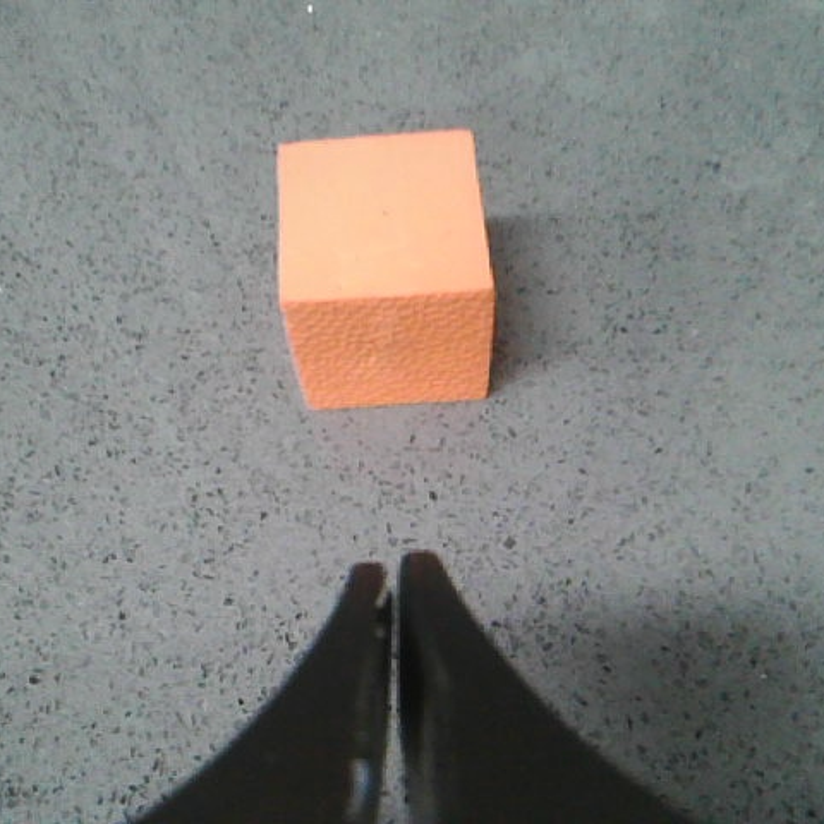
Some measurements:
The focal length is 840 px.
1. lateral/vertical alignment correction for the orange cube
Left by 0.2 inches; up by 0.7 inches.
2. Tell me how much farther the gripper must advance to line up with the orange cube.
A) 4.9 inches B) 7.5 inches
A) 4.9 inches
